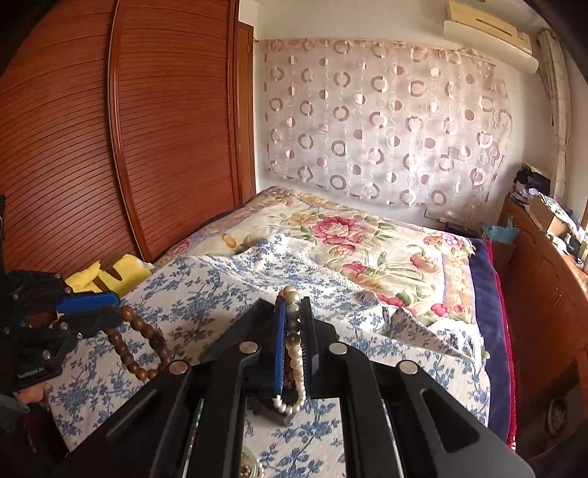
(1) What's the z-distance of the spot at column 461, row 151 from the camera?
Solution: 52.4 in
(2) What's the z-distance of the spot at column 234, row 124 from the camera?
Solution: 45.2 in
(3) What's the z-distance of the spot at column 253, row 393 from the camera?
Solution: 2.6 in
